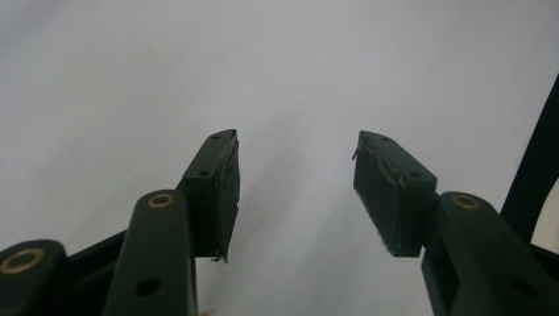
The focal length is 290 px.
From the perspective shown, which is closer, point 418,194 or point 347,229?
point 418,194

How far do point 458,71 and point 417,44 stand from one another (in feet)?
0.107

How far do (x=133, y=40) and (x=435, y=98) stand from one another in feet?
0.597

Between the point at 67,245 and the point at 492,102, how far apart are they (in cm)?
25.4

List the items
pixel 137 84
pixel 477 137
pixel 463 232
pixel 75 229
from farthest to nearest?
pixel 477 137
pixel 137 84
pixel 75 229
pixel 463 232

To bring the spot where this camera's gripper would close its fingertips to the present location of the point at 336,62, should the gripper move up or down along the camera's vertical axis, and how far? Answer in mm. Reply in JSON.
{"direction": "up", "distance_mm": 54}

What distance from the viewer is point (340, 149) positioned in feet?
0.527

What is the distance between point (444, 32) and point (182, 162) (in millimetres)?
190

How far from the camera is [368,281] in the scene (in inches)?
5.76

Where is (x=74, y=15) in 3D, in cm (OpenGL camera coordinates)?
(-11.2, 7.8, -15.4)

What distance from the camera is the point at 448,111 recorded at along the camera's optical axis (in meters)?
0.179

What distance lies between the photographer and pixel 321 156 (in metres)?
0.158

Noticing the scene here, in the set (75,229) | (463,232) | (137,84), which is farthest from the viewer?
(137,84)

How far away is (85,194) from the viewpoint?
0.134m

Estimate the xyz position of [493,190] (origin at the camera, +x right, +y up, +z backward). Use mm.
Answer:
(129, -19, -171)

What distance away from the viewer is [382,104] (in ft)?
0.564

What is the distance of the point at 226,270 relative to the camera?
13.7cm

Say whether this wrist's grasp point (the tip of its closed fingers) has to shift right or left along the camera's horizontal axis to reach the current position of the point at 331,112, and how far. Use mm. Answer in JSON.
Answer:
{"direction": "right", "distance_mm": 25}

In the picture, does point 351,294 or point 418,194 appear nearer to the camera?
point 418,194

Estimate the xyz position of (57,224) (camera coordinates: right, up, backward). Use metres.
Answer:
(-0.102, -0.030, -0.130)

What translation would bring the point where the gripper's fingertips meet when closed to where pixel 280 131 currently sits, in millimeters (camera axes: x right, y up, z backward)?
(-4, 10, -50)

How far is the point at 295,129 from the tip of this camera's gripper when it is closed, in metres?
0.053

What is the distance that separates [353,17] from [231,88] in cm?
9.4

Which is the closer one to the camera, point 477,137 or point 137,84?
point 137,84

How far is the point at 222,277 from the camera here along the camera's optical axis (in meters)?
0.136

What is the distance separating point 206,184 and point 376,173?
0.179ft

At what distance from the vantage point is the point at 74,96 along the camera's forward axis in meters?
0.144
